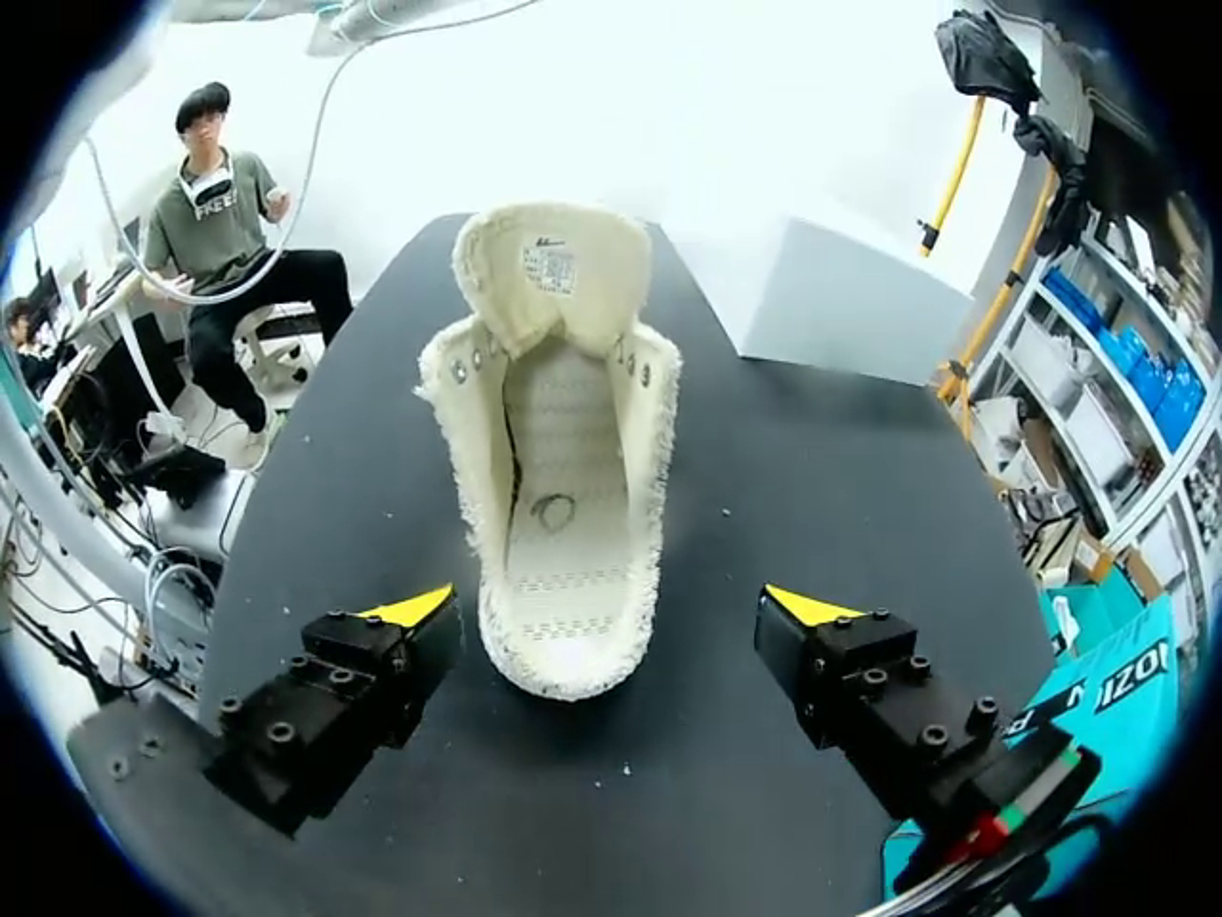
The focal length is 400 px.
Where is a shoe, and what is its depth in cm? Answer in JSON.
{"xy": [556, 461], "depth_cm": 22.9}
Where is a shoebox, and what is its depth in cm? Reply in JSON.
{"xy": [841, 287], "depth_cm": 29.4}
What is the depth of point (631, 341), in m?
0.182
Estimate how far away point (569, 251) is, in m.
0.173
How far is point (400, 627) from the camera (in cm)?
7.6
